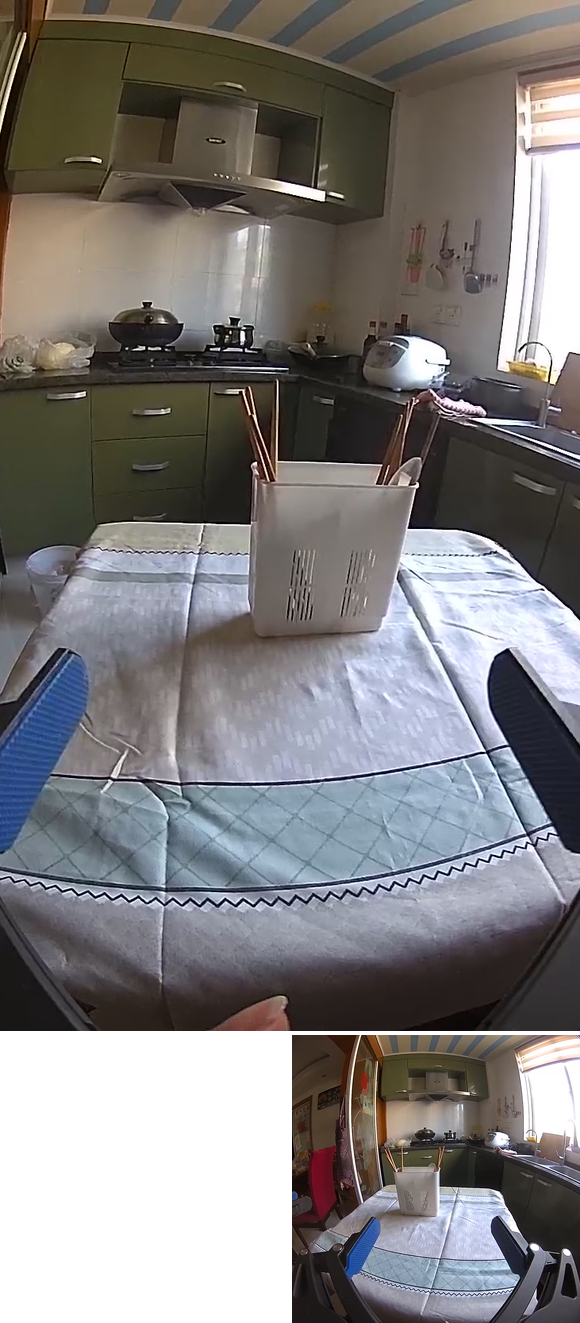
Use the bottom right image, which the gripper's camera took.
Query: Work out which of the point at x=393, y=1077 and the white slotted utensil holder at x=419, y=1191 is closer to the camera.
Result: The nearer one is the white slotted utensil holder at x=419, y=1191.
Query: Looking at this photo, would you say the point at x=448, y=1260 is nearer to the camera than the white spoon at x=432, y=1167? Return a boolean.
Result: True
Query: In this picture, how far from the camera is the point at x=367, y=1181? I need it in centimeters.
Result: About 127.8 cm from the camera.
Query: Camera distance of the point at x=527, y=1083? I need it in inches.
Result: 46.2 in or so.
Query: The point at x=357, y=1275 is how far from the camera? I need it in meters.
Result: Somewhere near 0.212 m.
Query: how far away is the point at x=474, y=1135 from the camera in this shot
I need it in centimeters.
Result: Depth: 213.1 cm.
